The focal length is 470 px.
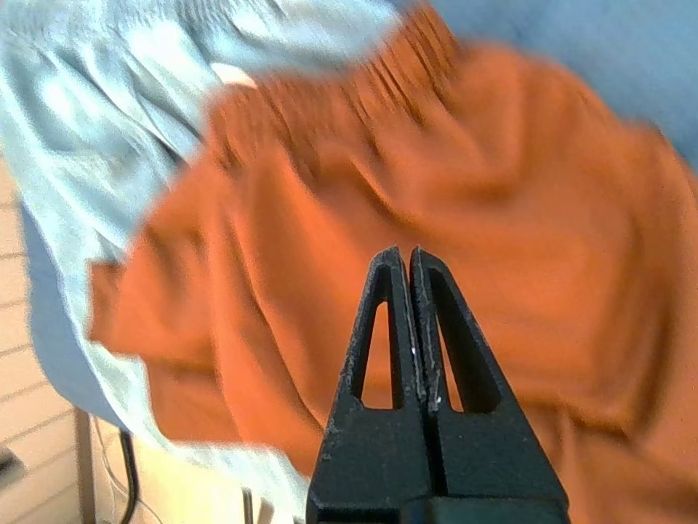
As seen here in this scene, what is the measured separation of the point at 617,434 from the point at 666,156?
143 millimetres

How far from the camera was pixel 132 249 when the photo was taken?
0.308 metres

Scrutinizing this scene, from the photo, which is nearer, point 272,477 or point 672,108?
point 672,108

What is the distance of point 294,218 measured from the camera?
22.7 centimetres

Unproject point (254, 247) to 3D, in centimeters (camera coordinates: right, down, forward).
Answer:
(-4.5, -0.7, 22.8)

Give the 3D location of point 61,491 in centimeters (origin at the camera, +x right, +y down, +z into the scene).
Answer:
(-88.9, 71.1, 147.5)

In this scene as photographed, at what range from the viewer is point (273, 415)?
27.4cm

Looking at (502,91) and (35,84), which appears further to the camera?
(35,84)

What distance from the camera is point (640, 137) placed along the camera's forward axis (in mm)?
224

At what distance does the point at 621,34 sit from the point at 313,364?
24.4 cm

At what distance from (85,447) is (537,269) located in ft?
5.624

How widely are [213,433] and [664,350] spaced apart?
0.302 meters

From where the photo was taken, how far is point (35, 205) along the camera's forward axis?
1.402ft

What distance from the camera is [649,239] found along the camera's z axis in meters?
0.228

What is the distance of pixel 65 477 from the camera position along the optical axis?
4.867 ft

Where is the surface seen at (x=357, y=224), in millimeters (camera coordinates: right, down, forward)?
(4, -18, 224)

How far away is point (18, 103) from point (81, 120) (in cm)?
5.9

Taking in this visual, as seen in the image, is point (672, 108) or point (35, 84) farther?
point (35, 84)

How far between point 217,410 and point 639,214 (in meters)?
0.295

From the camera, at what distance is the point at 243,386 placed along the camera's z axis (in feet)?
0.865

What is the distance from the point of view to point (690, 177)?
0.718 ft
